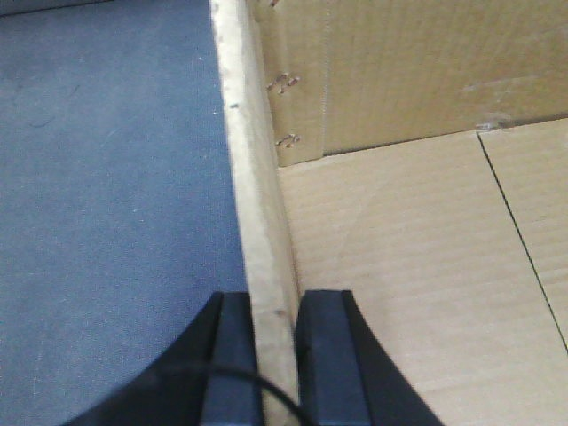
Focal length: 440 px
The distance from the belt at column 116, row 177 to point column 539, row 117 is 18 inches.
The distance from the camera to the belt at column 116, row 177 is 22 inches.
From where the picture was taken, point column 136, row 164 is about 22 inches away.
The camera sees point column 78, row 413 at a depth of 16 inches.
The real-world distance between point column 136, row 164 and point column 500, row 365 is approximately 18 inches.
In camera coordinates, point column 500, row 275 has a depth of 11 inches.
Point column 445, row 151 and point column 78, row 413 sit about 16 inches from each other.
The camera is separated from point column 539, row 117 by 13 inches.
